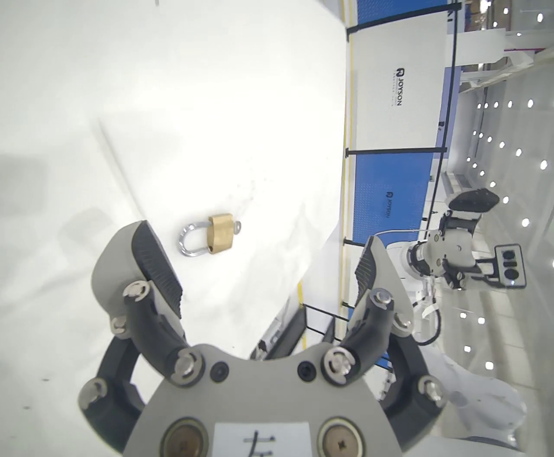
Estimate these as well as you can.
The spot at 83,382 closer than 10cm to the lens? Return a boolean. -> false
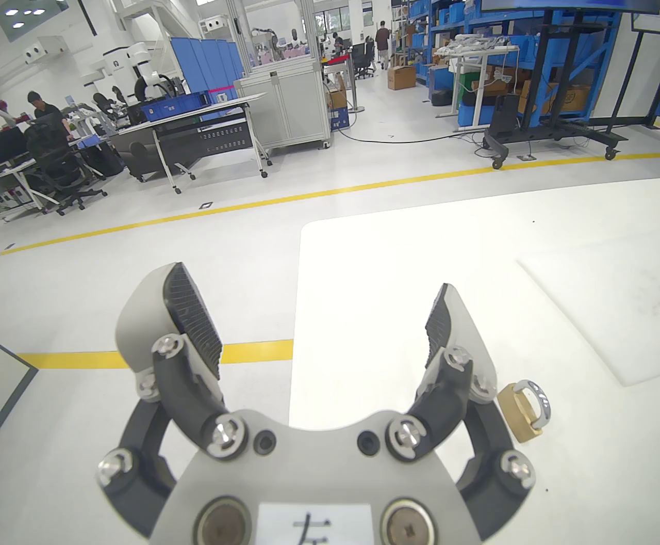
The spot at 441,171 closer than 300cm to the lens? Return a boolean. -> true
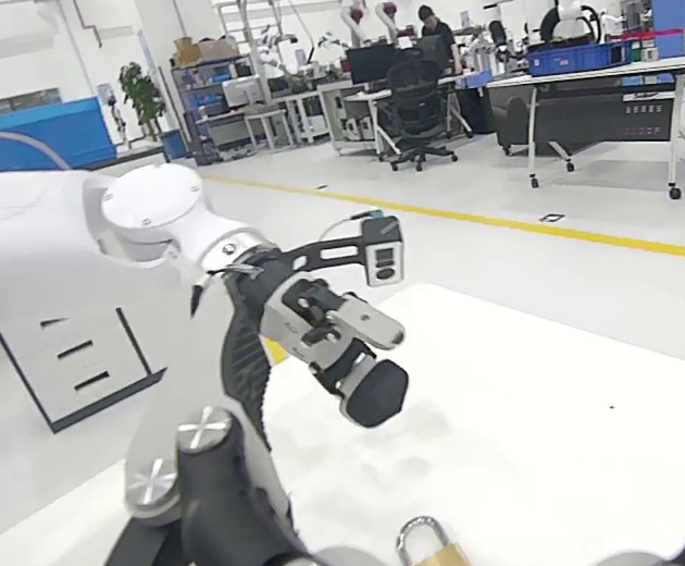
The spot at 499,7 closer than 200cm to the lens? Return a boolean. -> false
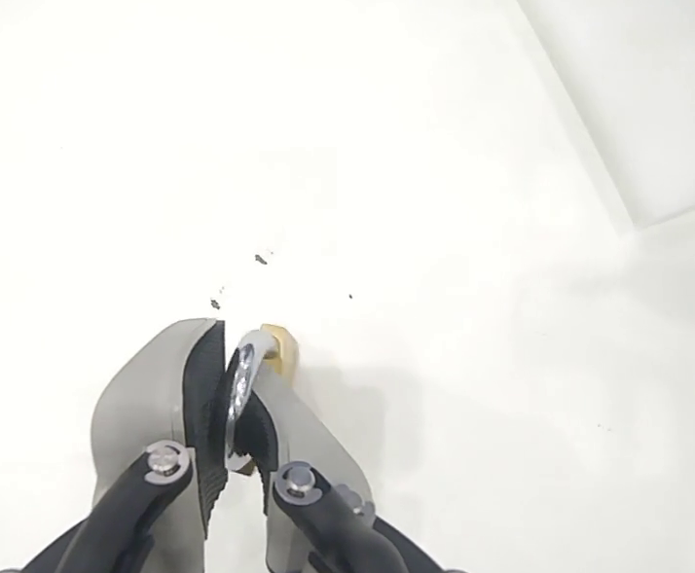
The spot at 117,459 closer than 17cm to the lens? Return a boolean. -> true
